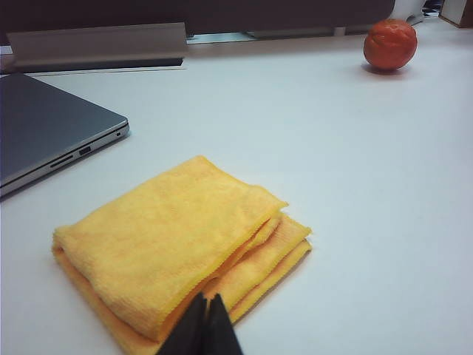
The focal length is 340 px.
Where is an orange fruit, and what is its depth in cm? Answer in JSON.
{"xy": [389, 46], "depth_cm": 50.4}
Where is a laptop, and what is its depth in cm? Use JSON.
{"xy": [52, 127], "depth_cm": 41.0}
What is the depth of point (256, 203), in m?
0.280
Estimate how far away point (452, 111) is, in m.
0.425
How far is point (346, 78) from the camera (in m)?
0.530
